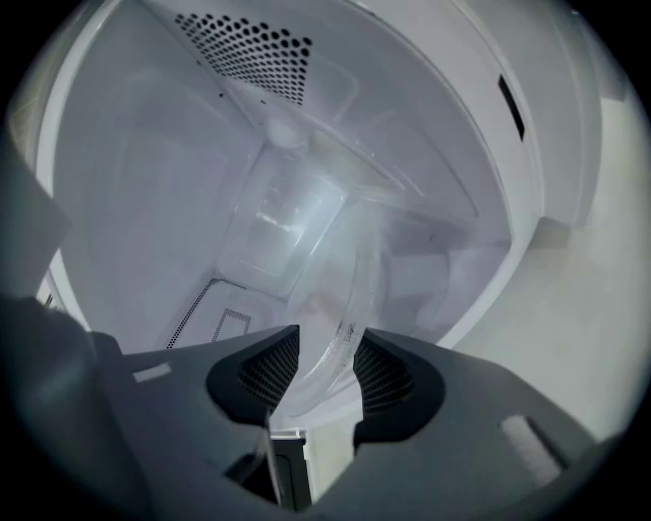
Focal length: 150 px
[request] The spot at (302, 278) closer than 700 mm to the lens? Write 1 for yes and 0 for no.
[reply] 1
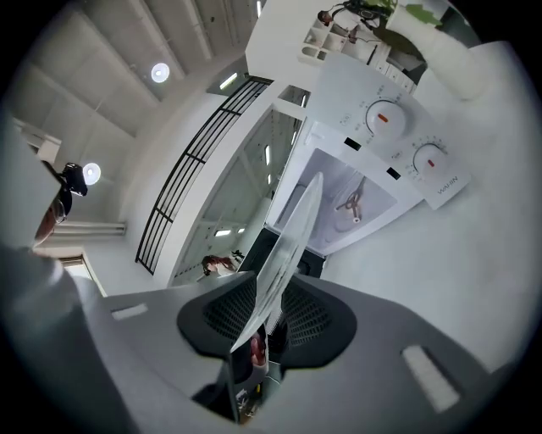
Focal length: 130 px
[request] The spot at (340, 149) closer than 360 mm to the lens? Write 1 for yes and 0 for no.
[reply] 1
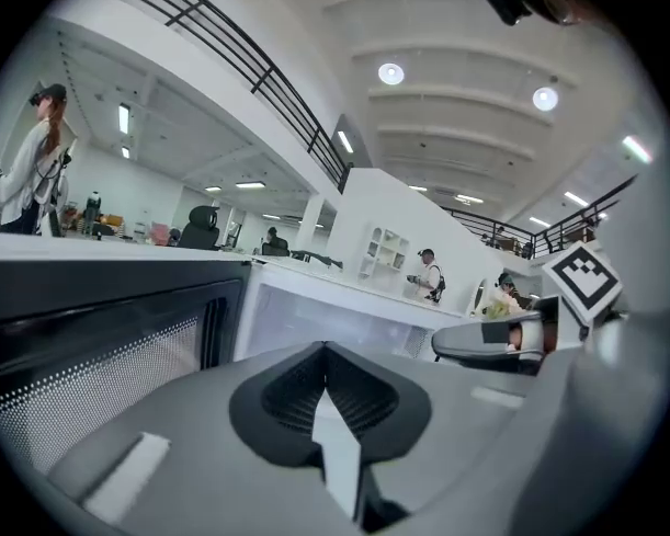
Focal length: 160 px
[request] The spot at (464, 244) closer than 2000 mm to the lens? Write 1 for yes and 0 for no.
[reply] 0
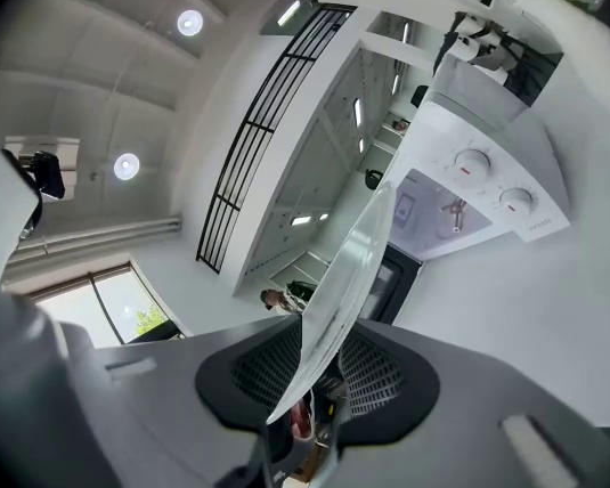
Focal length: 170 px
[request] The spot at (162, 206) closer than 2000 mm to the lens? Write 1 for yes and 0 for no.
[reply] 0
